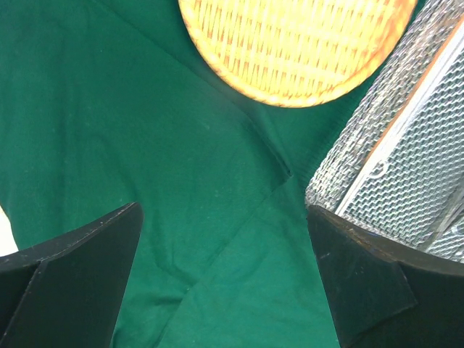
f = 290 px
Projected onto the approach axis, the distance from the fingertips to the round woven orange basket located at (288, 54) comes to 5.2 inches.
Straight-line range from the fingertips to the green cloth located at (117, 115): 5.2 inches.
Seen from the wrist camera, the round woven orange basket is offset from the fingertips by 1.9 inches to the right.
